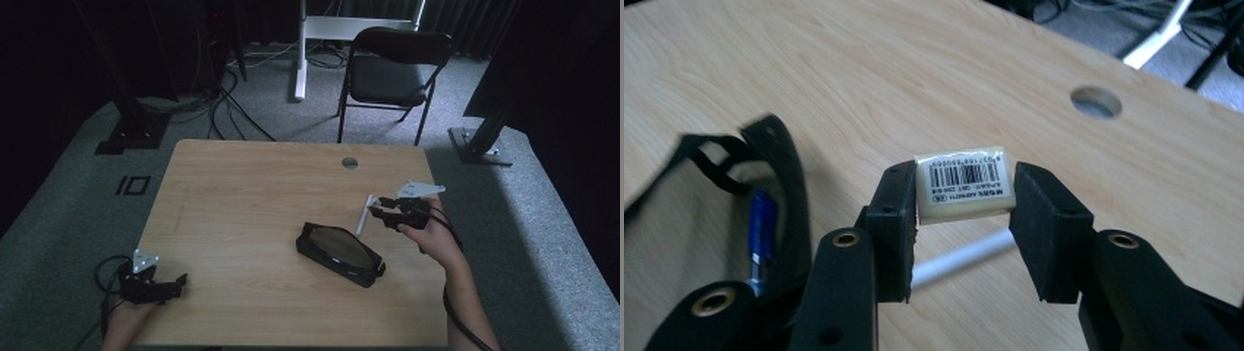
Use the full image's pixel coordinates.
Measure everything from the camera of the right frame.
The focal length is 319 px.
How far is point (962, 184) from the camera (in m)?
0.10
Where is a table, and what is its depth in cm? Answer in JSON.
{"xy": [916, 81], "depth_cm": 33.5}
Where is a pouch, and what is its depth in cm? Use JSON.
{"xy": [781, 169], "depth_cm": 18.3}
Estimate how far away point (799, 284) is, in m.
0.07
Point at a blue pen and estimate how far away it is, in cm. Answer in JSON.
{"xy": [760, 232], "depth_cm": 22.0}
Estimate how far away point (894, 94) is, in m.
0.32
